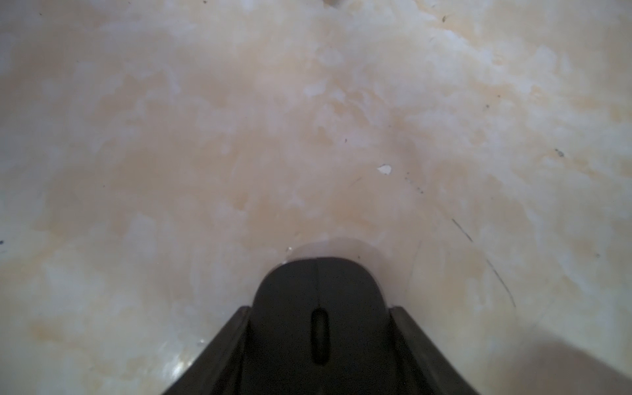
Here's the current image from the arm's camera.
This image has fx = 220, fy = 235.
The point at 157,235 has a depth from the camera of 0.105 meters.
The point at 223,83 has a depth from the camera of 0.123 meters.
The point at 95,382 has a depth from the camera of 0.091 meters.
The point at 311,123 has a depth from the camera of 0.120 meters.
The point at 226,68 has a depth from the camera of 0.125 meters.
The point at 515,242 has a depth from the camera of 0.112 meters.
